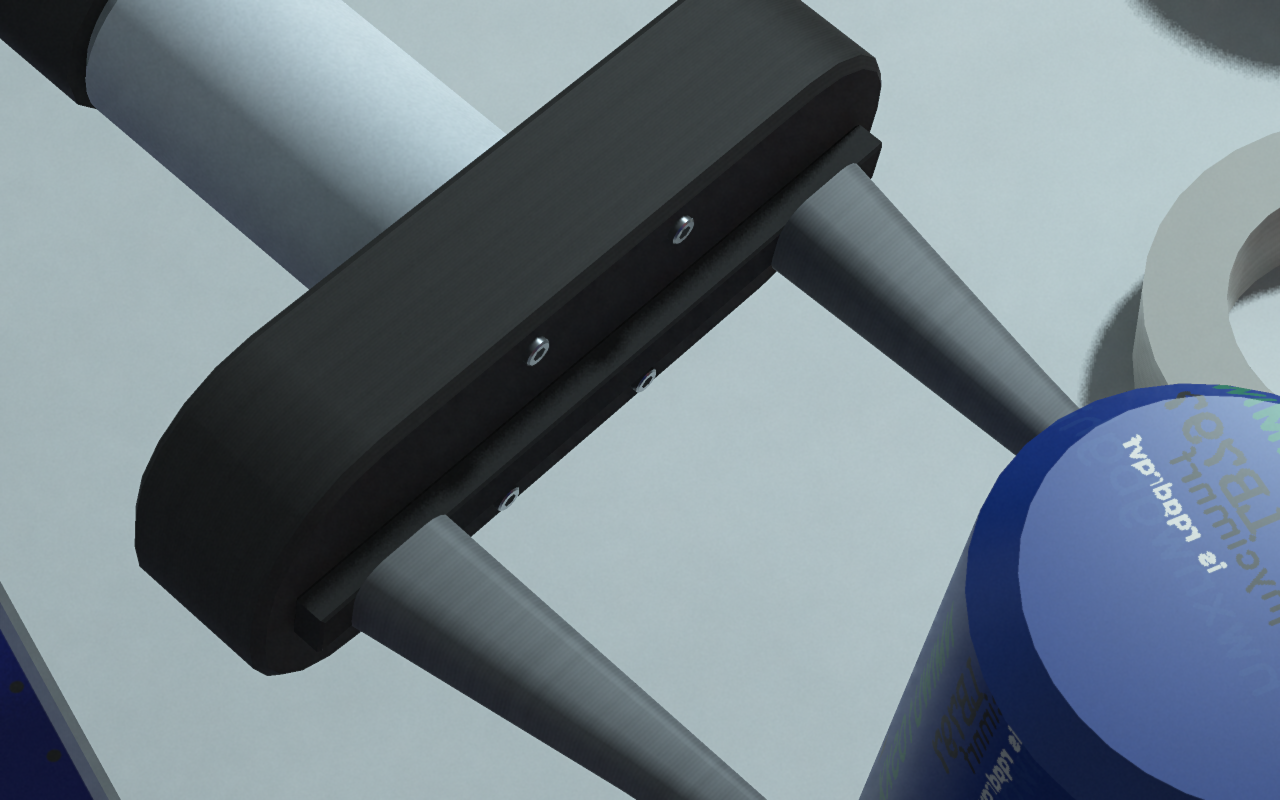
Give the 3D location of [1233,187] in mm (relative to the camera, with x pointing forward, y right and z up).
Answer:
(791, 136, 49)

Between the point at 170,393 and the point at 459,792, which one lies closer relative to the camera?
the point at 459,792

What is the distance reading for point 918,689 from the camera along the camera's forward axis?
49.8 cm

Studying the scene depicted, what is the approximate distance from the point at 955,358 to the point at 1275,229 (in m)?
0.256

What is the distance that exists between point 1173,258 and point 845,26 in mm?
120

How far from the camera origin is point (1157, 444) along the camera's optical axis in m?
0.480

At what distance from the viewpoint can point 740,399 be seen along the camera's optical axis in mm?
788

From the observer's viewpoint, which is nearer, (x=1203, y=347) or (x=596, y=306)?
(x=596, y=306)

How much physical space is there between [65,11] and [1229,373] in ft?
0.989

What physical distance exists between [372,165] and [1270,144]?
1.032ft

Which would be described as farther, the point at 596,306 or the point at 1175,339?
the point at 1175,339

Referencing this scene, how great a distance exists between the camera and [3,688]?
66.11 inches

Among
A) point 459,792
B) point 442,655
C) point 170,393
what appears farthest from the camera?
point 170,393

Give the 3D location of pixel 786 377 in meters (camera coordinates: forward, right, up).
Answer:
(0.792, 0.034, 0.005)

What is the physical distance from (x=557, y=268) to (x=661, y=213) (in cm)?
2.1

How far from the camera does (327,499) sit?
1.657 feet

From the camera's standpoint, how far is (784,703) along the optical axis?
0.740 meters

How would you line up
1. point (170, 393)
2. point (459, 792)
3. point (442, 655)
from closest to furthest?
point (442, 655), point (459, 792), point (170, 393)

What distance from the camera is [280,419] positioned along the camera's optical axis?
1.669 feet

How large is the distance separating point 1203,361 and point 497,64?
0.198 meters

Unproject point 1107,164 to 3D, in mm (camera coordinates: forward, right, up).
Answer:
(828, 112, 57)

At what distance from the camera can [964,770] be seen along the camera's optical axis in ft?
1.566

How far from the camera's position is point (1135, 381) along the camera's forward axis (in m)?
0.786
